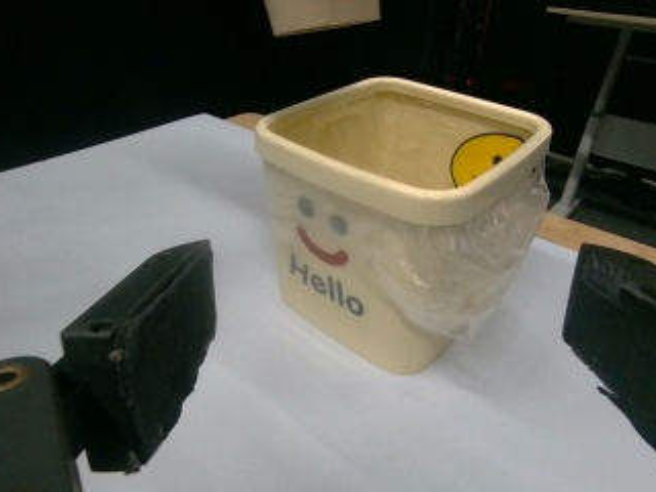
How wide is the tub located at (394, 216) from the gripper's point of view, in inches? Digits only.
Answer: 6.7
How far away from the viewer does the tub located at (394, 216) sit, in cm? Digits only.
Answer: 23.5
